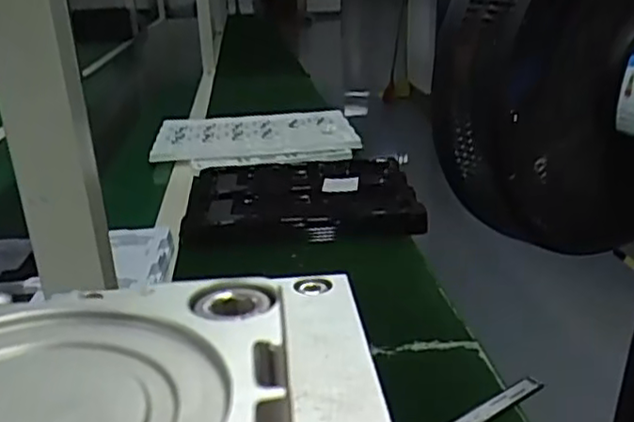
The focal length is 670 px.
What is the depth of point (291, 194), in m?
0.988
